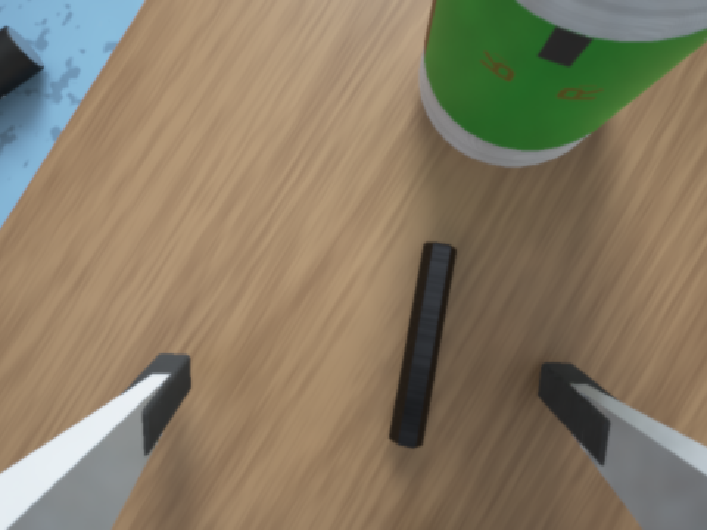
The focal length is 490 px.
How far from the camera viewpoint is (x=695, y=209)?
0.463ft

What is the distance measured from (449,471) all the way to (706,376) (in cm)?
7.4

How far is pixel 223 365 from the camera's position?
5.59 inches

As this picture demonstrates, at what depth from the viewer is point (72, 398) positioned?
0.468 ft

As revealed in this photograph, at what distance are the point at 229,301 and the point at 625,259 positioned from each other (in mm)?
114

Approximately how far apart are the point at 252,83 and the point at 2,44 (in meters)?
0.07

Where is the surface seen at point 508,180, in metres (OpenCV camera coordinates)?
(0.045, -0.025, 0.144)

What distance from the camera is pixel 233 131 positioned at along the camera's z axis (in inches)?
5.84

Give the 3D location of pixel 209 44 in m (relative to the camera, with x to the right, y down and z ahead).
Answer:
(-0.045, -0.069, 0.151)

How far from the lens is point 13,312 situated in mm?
146

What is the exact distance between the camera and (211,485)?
0.14 metres

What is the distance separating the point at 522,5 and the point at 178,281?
11.3cm

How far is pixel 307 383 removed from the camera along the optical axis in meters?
0.14

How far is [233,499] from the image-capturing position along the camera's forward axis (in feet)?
0.46

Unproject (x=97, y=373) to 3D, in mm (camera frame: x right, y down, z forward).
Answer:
(-77, 33, 143)

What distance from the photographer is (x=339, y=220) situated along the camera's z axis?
145mm

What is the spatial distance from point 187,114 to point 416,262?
0.275 feet
